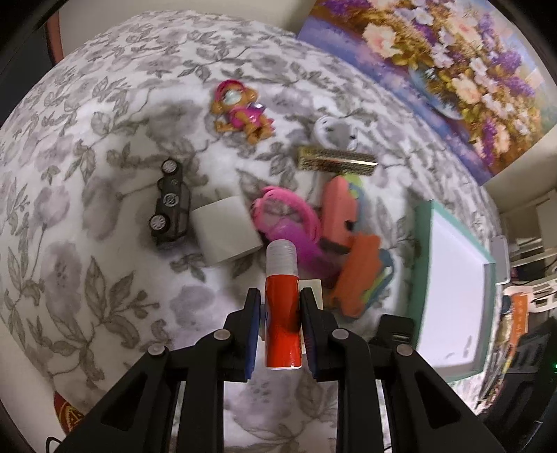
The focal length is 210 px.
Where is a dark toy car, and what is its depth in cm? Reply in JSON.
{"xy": [171, 206], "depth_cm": 13.4}
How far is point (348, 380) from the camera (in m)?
0.053
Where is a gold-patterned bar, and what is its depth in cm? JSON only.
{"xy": [336, 161], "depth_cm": 19.2}
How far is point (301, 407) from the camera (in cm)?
14.8
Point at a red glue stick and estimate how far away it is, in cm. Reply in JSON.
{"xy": [281, 303], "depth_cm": 10.8}
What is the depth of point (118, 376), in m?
0.112
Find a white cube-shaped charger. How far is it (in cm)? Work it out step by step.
Position in the image: (224, 233)
Edge pixels: (215, 201), (236, 259)
Span in pixels = √((236 − 215)² + (259 − 201)²) = 62 px
Physical span ≈ 4.4 cm
Depth = focal length × physical span / span in pixels = 210 × 4.4 / 62 = 14.9 cm
